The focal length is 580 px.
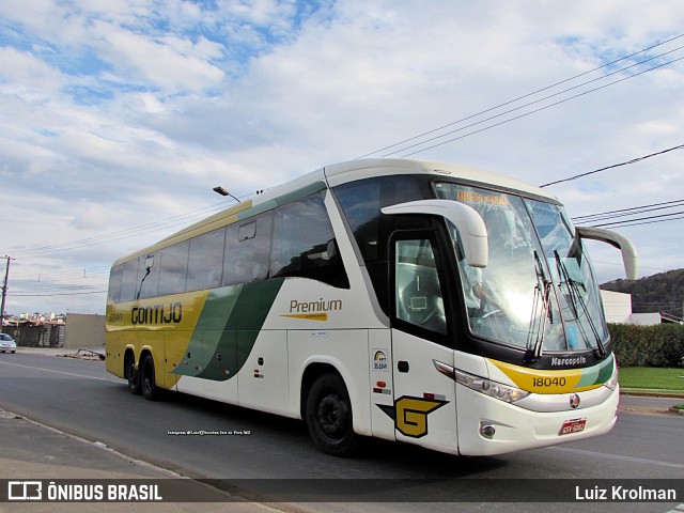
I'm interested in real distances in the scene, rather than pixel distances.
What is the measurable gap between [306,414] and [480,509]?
9.97 feet

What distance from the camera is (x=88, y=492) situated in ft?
17.4

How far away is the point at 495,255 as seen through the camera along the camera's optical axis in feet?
20.0

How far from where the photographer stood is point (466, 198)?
6445mm

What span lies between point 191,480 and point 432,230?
352 cm

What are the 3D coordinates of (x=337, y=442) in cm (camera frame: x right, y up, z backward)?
(-6, -234, -724)

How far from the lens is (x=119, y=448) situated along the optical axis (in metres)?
7.75

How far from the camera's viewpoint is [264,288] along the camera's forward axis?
8945 mm

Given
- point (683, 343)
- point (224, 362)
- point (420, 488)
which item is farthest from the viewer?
point (683, 343)

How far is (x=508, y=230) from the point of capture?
6395 millimetres

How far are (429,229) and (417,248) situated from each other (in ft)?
0.91

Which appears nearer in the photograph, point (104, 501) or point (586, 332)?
point (104, 501)

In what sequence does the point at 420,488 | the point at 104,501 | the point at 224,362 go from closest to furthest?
the point at 104,501, the point at 420,488, the point at 224,362

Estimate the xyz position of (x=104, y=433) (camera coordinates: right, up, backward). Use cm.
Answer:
(-369, -274, -896)

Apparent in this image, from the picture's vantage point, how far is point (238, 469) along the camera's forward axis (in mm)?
6824

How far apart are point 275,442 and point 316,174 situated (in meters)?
3.95

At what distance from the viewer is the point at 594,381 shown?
617 cm

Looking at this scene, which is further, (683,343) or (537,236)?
(683,343)

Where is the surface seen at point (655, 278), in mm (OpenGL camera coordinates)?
(36786, -2569, -67812)

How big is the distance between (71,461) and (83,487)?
4.02ft

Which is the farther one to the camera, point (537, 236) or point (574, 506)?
point (537, 236)

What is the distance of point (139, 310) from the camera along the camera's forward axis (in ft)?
46.9

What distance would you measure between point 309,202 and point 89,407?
24.0ft
